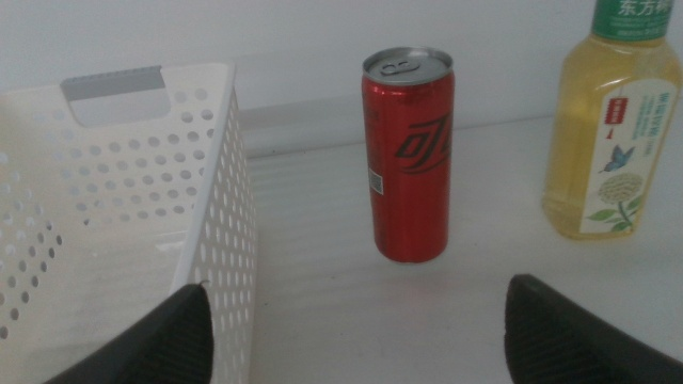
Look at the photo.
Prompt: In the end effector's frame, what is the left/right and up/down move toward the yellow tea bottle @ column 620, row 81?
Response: 6 in right, 1 in up

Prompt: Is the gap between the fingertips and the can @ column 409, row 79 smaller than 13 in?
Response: yes

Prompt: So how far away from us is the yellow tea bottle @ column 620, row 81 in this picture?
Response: roughly 11 in

